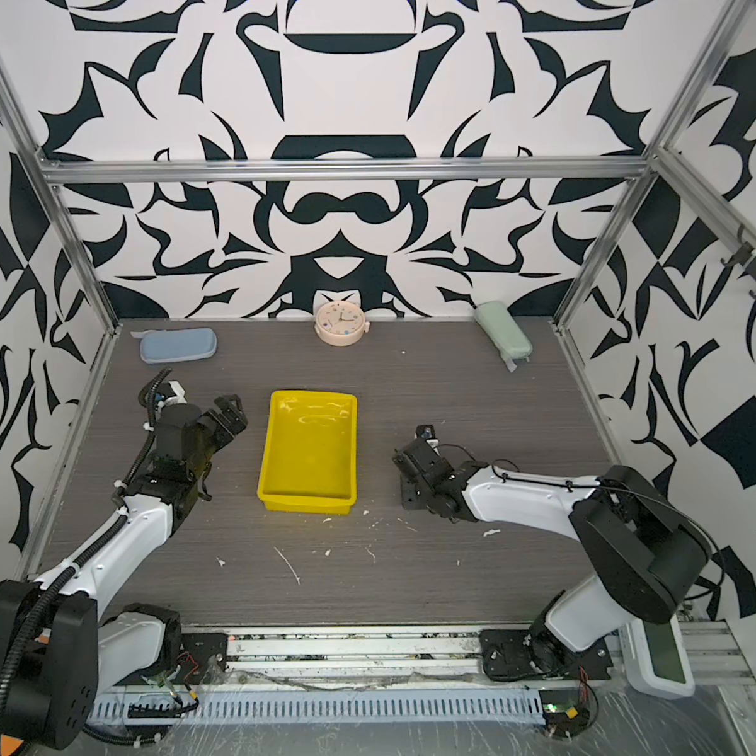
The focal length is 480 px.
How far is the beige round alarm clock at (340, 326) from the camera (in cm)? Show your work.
True size ≈ 13.0 cm
Opposite edges: (323, 308), (358, 343)
Apparent size = sqrt((358 - 323)^2 + (343 - 308)^2) = 49 px
Depth = focal length * true size / apparent size = 480 * 13.0 / 49 = 127.3 cm
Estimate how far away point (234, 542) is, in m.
0.88
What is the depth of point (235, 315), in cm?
127.6
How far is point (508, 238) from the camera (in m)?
1.10
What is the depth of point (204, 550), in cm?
87.4
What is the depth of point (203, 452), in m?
0.74
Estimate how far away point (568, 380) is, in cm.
113.8
